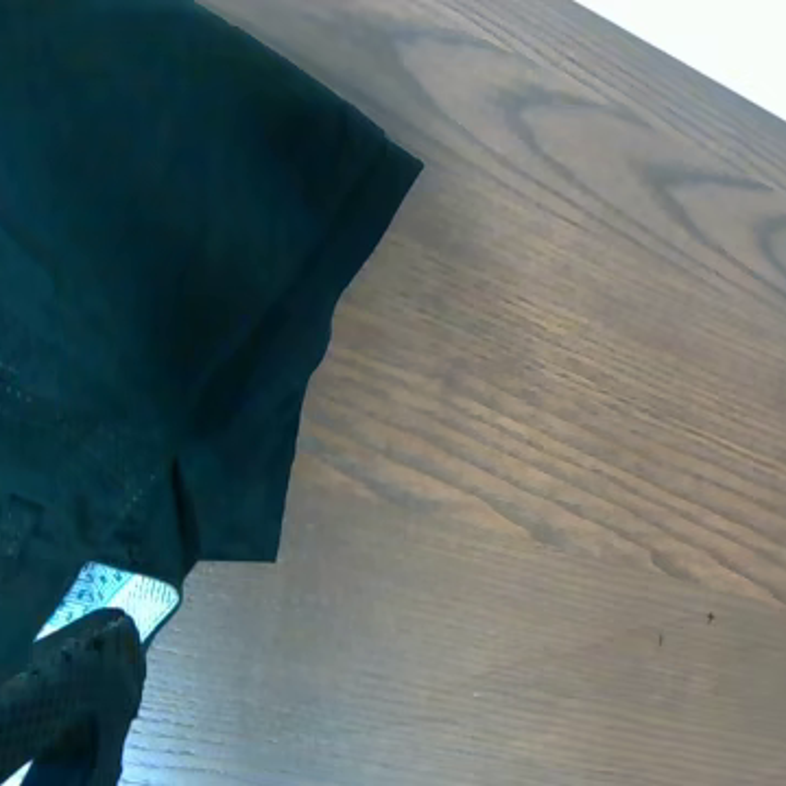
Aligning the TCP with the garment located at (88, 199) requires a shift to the left.
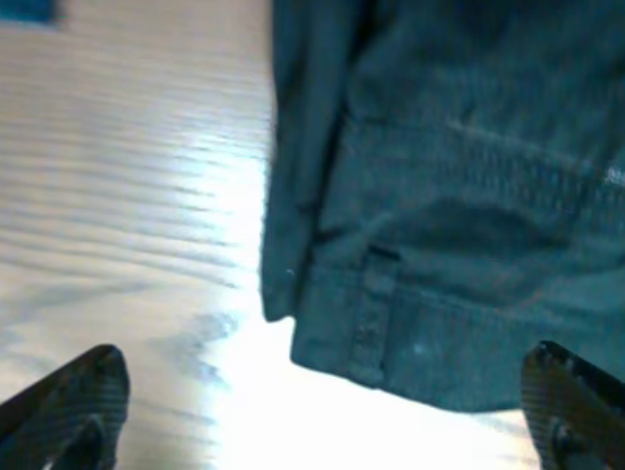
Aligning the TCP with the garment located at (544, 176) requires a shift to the right.
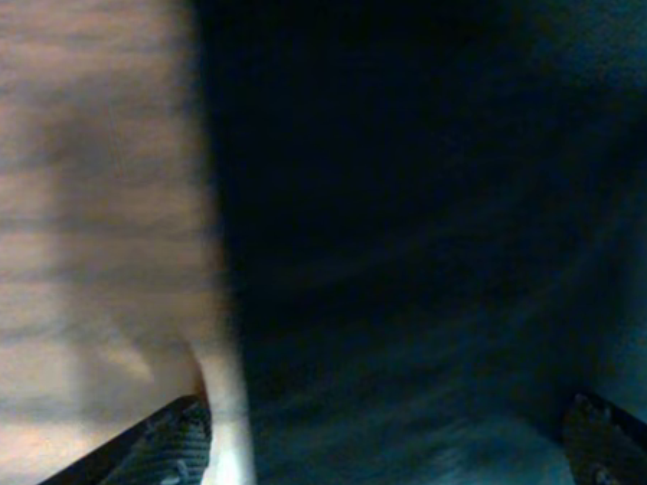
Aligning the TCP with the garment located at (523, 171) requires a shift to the right.
